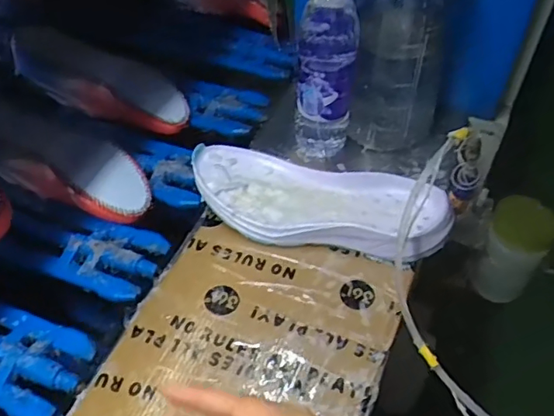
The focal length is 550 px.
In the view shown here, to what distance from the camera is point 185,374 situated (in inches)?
19.57

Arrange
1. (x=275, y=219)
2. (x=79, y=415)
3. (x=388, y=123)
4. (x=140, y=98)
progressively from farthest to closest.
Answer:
(x=140, y=98) → (x=388, y=123) → (x=275, y=219) → (x=79, y=415)

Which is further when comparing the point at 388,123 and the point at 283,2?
the point at 283,2

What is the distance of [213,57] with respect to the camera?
876mm

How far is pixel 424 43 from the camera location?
57.5cm

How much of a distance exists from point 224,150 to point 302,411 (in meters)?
0.372

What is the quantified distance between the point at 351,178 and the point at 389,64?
0.463ft

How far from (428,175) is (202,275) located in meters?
0.245

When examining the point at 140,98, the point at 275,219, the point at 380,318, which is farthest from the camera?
the point at 140,98

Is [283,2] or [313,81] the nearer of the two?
[313,81]

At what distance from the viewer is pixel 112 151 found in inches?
26.77

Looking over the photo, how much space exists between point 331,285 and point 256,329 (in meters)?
0.089

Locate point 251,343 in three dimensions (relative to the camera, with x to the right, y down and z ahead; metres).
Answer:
(-0.024, 0.126, 0.516)

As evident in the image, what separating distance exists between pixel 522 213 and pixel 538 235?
3.8 centimetres

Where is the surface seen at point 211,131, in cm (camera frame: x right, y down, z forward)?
(-9.2, -10.7, 77.3)

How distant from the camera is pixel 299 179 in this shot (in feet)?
2.018

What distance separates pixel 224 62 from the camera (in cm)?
86.8

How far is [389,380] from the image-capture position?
153.9 cm

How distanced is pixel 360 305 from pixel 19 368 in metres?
0.339

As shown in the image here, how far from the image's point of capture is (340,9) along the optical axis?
0.538 m

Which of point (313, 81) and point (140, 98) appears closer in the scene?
point (313, 81)

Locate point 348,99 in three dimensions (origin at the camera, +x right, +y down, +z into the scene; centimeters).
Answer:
(8.2, -12.4, 63.3)

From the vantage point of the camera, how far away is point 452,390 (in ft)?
1.602
